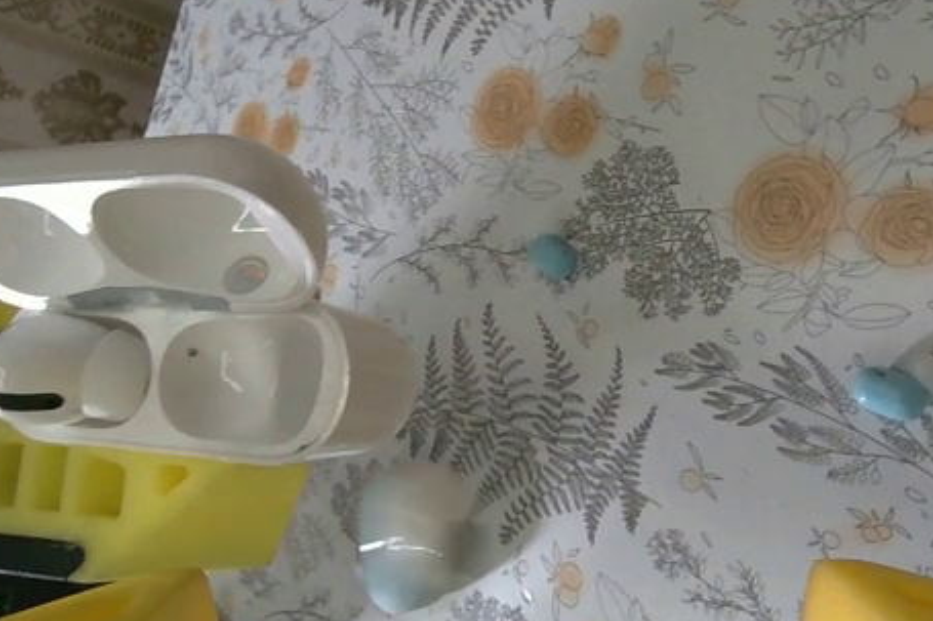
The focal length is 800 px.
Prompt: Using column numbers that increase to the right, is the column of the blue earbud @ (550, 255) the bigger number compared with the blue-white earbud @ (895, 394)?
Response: no

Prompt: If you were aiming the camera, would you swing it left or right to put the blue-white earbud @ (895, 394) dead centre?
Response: right

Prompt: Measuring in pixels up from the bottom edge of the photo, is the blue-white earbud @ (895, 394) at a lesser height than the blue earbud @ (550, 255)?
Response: yes

